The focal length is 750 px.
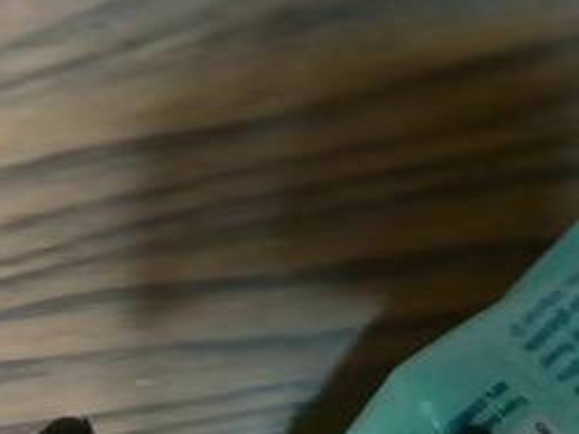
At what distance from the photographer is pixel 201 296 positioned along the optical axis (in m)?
0.112

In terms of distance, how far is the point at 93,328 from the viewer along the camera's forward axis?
116 millimetres

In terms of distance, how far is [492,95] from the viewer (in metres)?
0.099

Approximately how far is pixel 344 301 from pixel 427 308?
0.47 inches

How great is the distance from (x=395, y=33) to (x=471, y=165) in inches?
0.80

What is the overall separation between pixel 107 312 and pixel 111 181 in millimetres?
21

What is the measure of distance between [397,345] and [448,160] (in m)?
0.028

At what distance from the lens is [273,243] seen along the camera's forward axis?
4.27 inches

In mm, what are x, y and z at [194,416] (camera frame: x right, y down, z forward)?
(-15, 31, 118)

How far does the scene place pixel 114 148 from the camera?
0.108 meters

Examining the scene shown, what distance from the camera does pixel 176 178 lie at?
10.8 centimetres

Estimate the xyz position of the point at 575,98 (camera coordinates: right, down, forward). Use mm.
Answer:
(37, -16, 97)

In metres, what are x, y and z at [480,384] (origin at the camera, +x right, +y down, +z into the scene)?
(0.025, 0.022, 0.100)

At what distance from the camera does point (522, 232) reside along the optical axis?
0.103 metres

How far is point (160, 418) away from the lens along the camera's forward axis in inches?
4.68

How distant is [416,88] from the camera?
0.100m

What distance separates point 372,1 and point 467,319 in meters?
0.046

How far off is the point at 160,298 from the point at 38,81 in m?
0.037
